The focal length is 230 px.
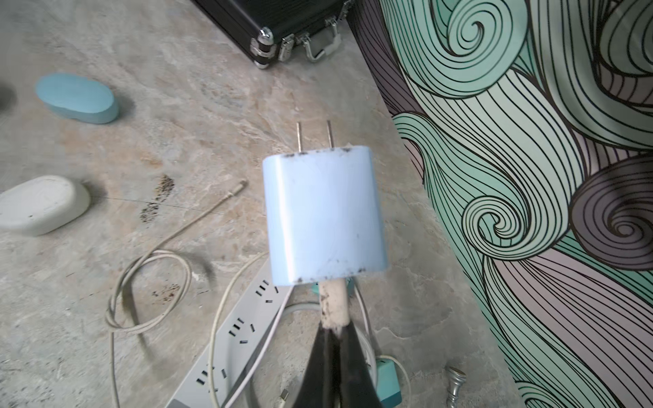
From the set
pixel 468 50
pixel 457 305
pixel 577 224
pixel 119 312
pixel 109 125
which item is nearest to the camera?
pixel 119 312

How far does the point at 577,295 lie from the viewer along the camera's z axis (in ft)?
1.122

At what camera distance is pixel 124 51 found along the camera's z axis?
307mm

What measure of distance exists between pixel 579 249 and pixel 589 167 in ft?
0.364

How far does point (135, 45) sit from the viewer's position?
1.036 feet

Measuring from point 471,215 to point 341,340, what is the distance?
44.2 centimetres

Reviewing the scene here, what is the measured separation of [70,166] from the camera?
0.247 metres

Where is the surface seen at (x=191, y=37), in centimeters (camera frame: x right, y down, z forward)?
(-22.0, -23.8, 35.6)

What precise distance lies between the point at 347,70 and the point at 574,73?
0.360 metres

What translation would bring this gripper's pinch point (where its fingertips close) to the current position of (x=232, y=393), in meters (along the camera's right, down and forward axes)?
(-0.105, 0.136, 0.143)

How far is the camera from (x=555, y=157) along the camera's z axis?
328 millimetres

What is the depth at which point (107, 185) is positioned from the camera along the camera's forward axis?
256mm

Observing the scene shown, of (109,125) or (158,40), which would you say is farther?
(158,40)

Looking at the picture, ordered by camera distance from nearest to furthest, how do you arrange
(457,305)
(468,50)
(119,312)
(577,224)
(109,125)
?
(119,312) → (109,125) → (577,224) → (468,50) → (457,305)

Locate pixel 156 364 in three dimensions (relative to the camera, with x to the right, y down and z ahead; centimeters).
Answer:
(-17.7, 15.2, 22.9)

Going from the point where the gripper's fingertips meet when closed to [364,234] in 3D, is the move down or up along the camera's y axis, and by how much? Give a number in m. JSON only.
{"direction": "up", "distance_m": 0.039}

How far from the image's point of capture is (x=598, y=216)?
30.7 centimetres

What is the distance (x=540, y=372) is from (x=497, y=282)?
0.152 m

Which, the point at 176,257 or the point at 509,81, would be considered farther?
the point at 509,81

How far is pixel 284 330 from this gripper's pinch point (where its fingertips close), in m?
0.227

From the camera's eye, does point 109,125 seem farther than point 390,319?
No

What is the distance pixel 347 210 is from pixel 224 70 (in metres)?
0.389

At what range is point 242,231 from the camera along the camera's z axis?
30.5cm

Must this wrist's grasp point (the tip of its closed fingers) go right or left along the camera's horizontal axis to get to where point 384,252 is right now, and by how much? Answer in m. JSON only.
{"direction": "right", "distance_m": 0.019}

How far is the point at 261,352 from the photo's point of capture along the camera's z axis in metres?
0.249

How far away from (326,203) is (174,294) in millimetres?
261

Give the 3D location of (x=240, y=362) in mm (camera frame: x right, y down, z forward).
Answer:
(-96, 157, 239)
